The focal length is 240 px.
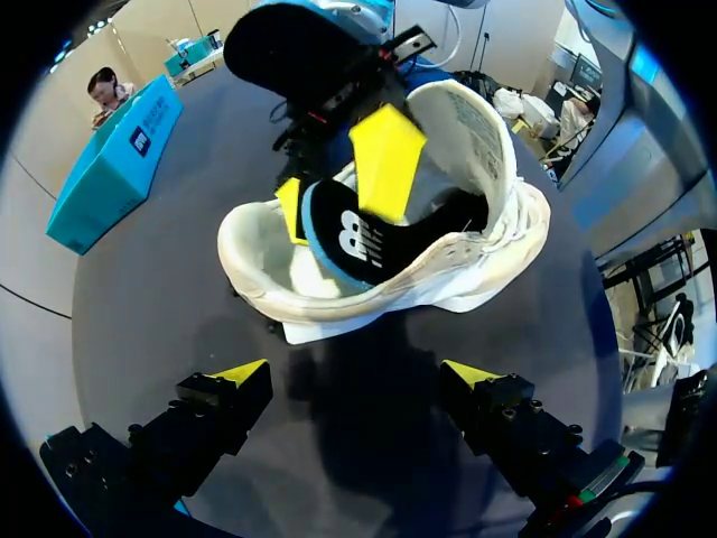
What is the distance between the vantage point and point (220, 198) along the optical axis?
0.26 m

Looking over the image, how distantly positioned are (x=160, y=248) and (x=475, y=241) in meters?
0.35

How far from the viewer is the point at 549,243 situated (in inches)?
8.59

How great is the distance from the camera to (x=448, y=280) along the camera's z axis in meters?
0.15

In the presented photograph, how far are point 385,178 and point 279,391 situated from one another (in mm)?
189

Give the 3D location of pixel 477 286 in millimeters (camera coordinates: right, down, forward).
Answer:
(91, 9, 161)

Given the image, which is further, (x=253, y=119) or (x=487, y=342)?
(x=253, y=119)

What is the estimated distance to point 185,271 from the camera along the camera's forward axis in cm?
22.7

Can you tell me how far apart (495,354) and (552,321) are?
8.8 centimetres

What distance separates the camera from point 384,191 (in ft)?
0.30

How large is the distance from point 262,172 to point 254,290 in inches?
8.65

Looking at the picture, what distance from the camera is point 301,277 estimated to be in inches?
5.52

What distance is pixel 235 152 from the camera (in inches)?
11.27

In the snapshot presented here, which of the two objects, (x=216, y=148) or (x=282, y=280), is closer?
(x=282, y=280)

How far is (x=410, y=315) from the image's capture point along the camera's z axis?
0.20m

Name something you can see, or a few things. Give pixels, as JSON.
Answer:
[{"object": "insole", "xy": [359, 230]}]

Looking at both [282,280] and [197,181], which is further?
[197,181]

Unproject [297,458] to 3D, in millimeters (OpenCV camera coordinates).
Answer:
(-53, 167, 162)
